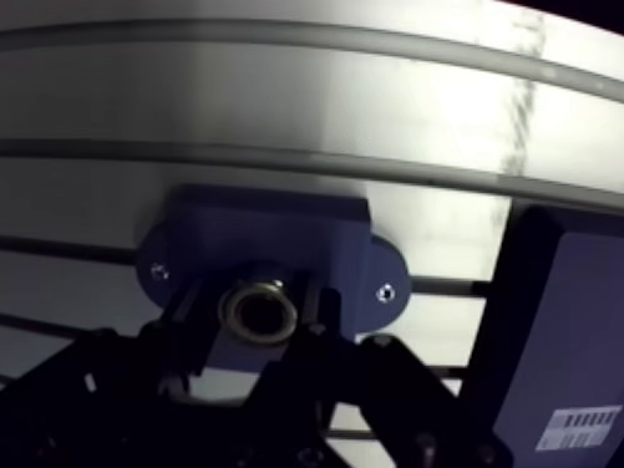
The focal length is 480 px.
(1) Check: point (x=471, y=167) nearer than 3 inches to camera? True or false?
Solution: False
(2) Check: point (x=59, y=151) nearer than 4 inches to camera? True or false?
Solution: False
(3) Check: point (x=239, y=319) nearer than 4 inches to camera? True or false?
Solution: False
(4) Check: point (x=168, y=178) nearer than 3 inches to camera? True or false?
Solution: False
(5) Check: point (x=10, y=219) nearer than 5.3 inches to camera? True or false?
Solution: False
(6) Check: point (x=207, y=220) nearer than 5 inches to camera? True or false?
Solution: False
